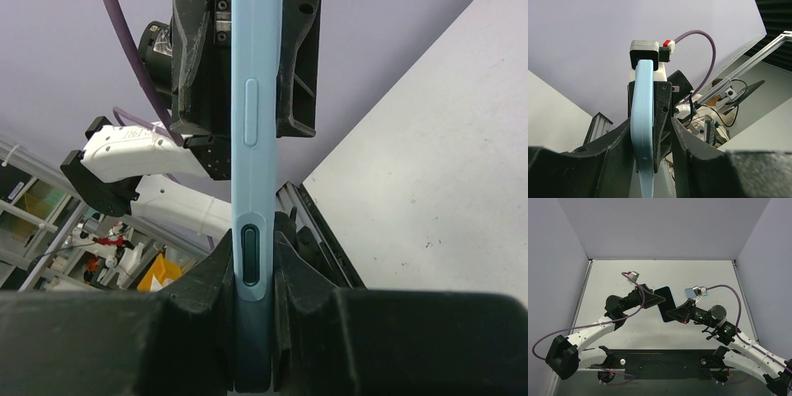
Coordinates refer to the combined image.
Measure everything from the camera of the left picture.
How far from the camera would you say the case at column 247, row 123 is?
83 millimeters.
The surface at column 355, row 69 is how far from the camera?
732 millimeters.
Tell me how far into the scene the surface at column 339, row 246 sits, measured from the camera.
578 millimeters.
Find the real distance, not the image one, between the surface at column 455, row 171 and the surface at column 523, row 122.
101 millimeters.
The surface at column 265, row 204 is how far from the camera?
88 millimeters.
